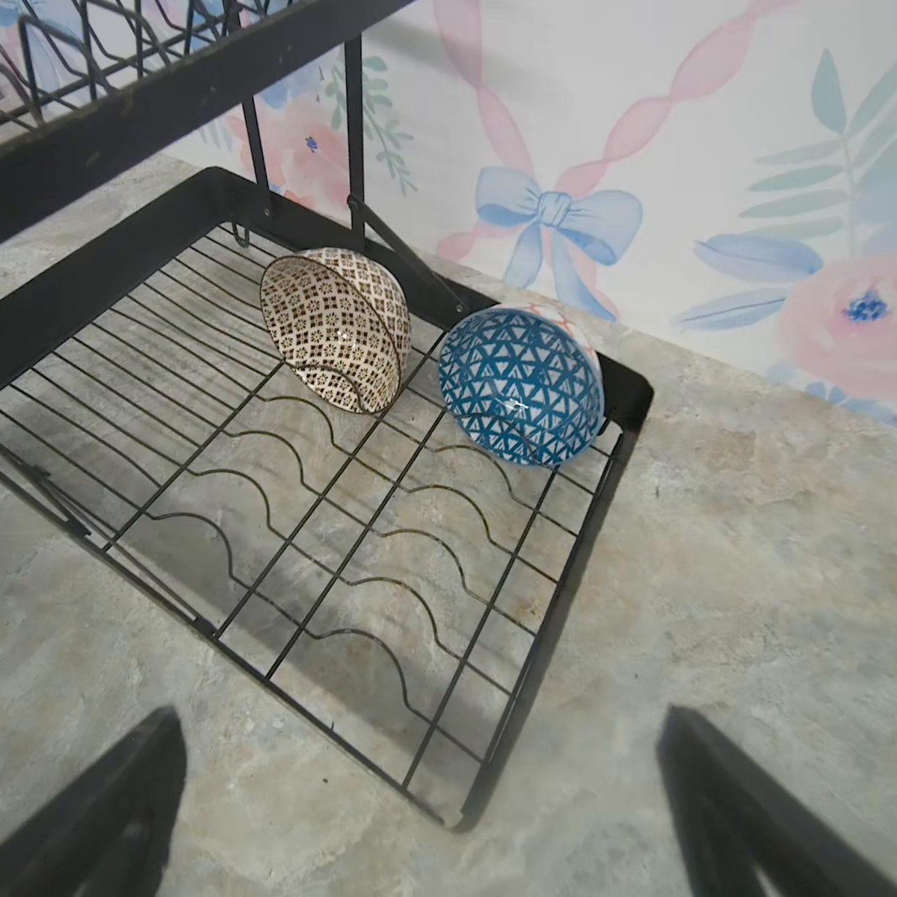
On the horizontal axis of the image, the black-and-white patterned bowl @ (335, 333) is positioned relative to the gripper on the left.
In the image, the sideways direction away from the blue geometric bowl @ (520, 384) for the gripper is left.
